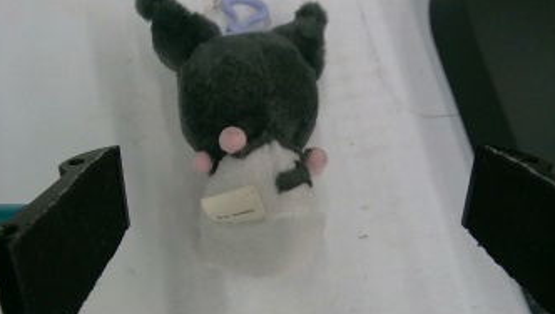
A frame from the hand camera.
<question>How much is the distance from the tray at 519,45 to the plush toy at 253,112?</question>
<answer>about 8.1 inches</answer>
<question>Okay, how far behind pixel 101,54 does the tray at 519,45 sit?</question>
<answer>about 2.4 inches</answer>
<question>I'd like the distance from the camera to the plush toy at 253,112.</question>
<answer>about 5.3 inches</answer>
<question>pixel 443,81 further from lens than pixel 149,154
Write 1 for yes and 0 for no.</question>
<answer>1</answer>
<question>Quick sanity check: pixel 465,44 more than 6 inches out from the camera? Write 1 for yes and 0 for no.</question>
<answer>1</answer>
